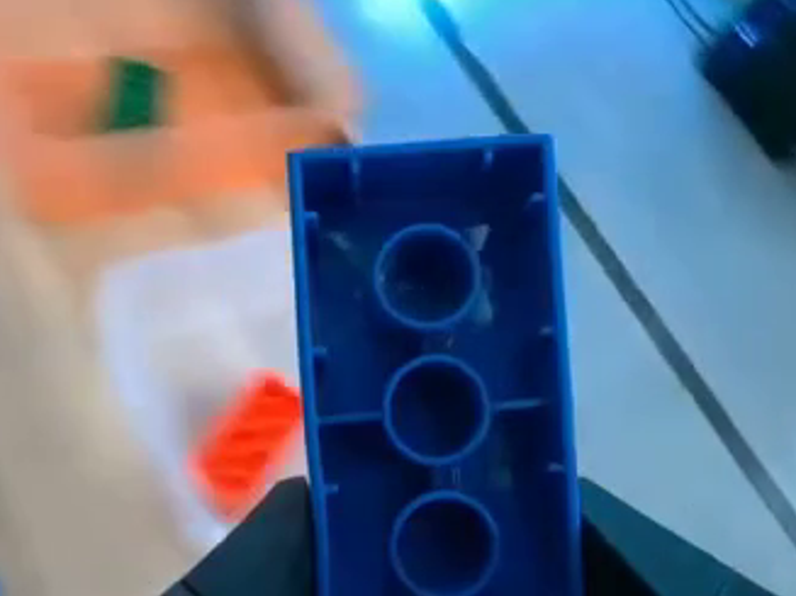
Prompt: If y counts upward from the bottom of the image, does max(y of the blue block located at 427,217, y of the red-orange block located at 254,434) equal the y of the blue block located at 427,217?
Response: yes

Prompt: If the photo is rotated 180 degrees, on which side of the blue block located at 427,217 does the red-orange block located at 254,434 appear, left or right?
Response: right

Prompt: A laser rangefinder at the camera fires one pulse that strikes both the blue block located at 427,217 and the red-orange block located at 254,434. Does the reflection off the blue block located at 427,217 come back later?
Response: no

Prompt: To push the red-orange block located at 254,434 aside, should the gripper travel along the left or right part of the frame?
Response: left

